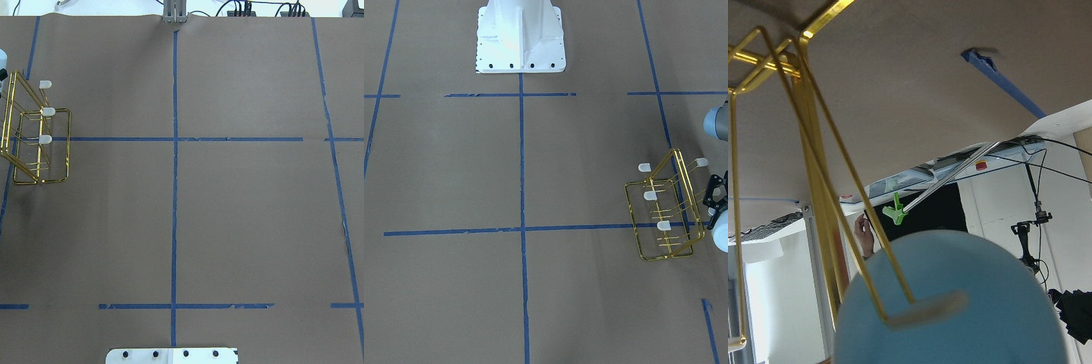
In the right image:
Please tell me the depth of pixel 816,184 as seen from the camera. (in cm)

It's 19.6 cm away.

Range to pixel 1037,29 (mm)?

240 mm.

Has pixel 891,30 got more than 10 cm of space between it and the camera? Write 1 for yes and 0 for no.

1

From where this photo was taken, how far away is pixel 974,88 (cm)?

Depth: 31.3 cm.

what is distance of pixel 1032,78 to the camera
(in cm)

The camera is 31.7 cm from pixel 1032,78.

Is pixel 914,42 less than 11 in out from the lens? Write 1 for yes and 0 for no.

1

